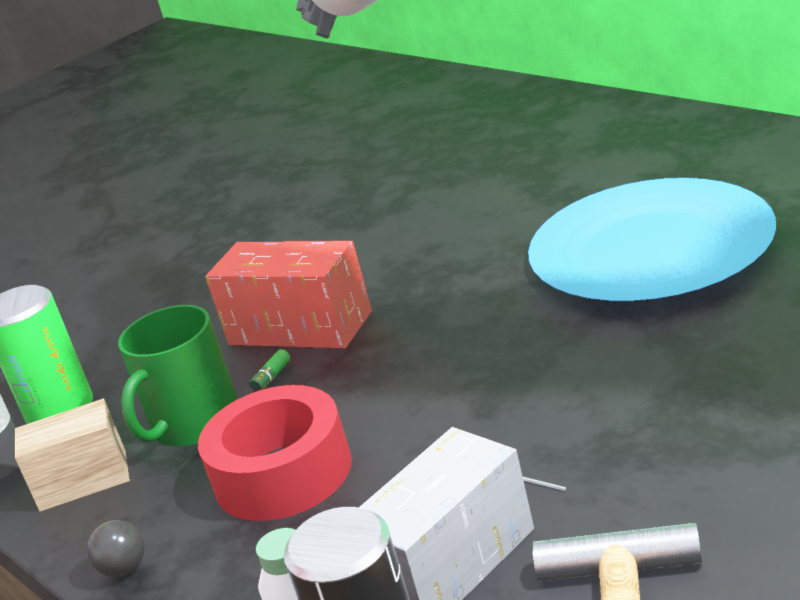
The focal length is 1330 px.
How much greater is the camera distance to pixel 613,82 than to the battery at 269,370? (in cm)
41 centimetres
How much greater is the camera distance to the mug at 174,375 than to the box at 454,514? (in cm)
23 centimetres
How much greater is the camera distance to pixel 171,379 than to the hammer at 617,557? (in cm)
24 centimetres
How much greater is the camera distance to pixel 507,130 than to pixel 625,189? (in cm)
23 centimetres
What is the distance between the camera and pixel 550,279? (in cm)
123 centimetres
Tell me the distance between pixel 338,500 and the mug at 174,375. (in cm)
19 centimetres
